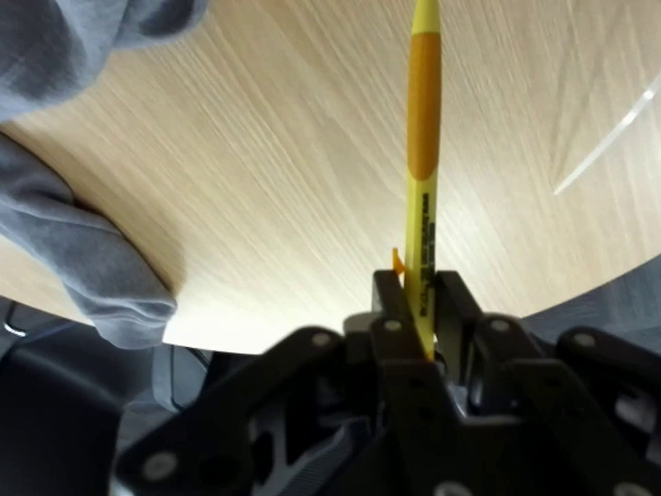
1. distance camera the yellow pen at pixel (425, 103)
(in inches) No need to be exact.
It's about 6 inches away.
2. the depth at the spot at pixel (506, 155)? (in inches) No need to be exact.
Close to 15 inches.
3. what depth is the spot at pixel (66, 441) at
(in inches) No need to be exact.
I'd estimate 54 inches.
4. Estimate depth: the spot at pixel (584, 163). (in inches) No need to be exact.
Looks like 15 inches.
5. Does the camera see the spot at pixel (412, 391) from a shorter distance than the spot at pixel (359, 302)? Return a boolean.
True
6. how far away is the spot at pixel (13, 371) from the camera in this shot
(in inches) No need to be exact.
Around 51 inches.
7. Does the spot at pixel (429, 298) fall at a range of less than 10 inches from the camera? Return a boolean.
True
